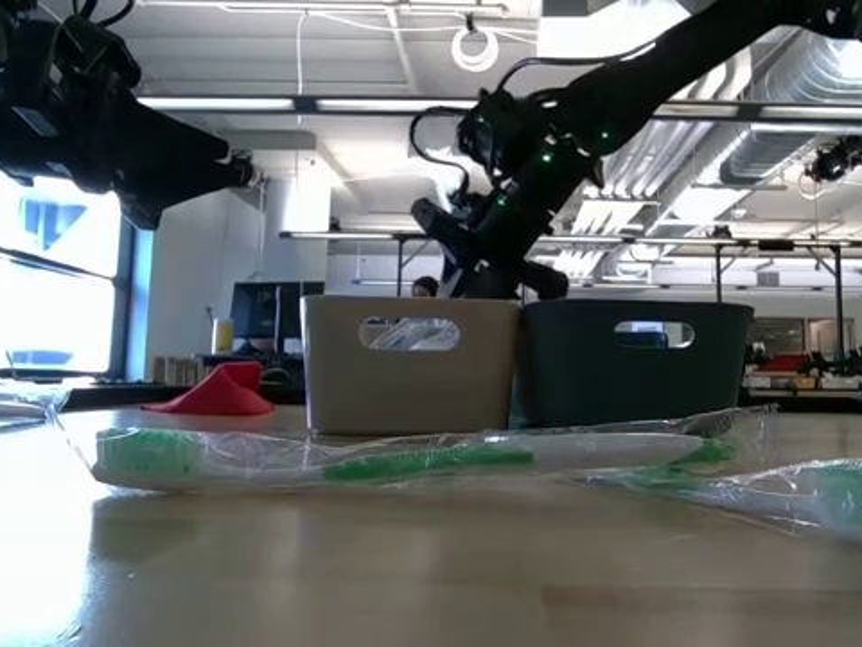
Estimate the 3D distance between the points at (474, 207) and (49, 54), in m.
0.36
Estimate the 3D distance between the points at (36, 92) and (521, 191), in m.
0.36
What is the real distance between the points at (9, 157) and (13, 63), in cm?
9.0
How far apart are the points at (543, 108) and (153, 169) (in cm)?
32.5
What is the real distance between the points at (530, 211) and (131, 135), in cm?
32.0
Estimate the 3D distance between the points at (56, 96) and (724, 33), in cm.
49.3
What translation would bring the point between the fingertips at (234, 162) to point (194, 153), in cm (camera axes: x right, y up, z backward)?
-1.2, -0.3, 3.2
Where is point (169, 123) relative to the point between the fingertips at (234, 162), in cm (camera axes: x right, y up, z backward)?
-2.6, 1.6, 3.6
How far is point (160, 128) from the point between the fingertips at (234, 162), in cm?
5.0
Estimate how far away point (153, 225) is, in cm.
46.7
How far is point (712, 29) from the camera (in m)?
0.51
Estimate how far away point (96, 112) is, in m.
0.35
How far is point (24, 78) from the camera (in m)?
0.31
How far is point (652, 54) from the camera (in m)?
0.53
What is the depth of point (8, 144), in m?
0.37
